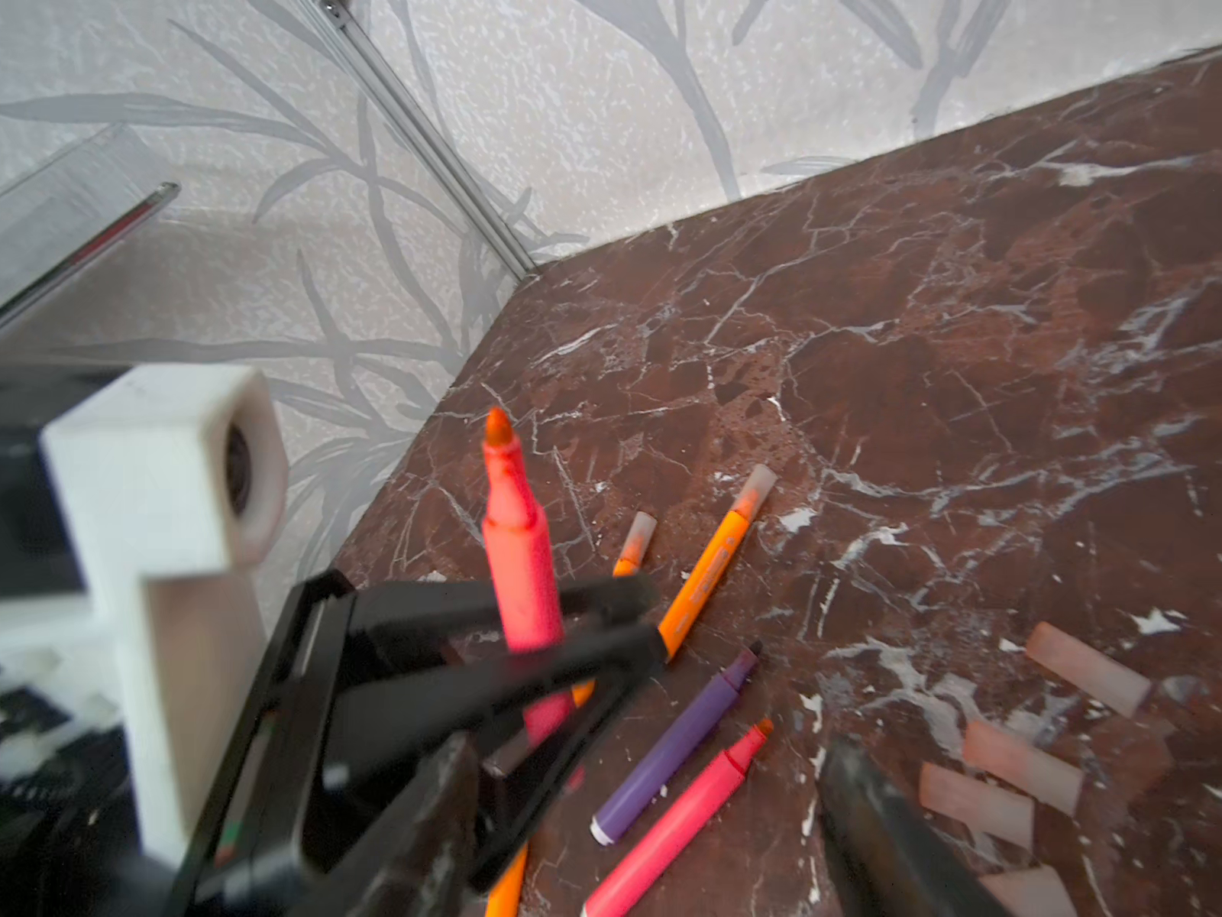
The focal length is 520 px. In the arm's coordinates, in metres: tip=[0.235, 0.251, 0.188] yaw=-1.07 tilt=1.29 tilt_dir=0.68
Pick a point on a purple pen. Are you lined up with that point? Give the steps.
Purple pen: pixel (714, 701)
Where the gripper would land if lowered straight down: (875, 884)
Offset right in the image ≈ -0.055 m
Offset up in the image ≈ 0.074 m
Image right, in the arm's axes = (cos(yaw), sin(yaw)) = (cos(-1.07), sin(-1.07)) = (0.480, -0.877)
Image up, in the arm's axes = (-sin(yaw), cos(yaw)) = (0.877, 0.480)
Move = offset right · image right + offset up · image up = -0.055 · (0.480, -0.877) + 0.074 · (0.877, 0.480) = (0.038, 0.084) m
Target = tip + move = (0.235, 0.251) + (0.038, 0.084) = (0.273, 0.335) m
Length of the move = √(0.038² + 0.084²) = 0.092 m
Lined up (within 0.02 m)? 0.092 ≥ 0.02, so no
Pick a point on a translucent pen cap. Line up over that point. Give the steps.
Translucent pen cap: pixel (760, 482)
Where the gripper would land if lowered straight down: (875, 884)
Offset right in the image ≈ -0.008 m
Offset up in the image ≈ 0.191 m
Image right, in the arm's axes = (cos(yaw), sin(yaw)) = (cos(-1.07), sin(-1.07)) = (0.480, -0.877)
Image up, in the arm's axes = (-sin(yaw), cos(yaw)) = (0.877, 0.480)
Move = offset right · image right + offset up · image up = -0.008 · (0.480, -0.877) + 0.191 · (0.877, 0.480) = (0.164, 0.099) m
Target = tip + move = (0.235, 0.251) + (0.164, 0.099) = (0.399, 0.350) m
Length of the move = √(0.164² + 0.099²) = 0.192 m
Lined up already (within 0.02 m)? 0.192 ≥ 0.02, so no
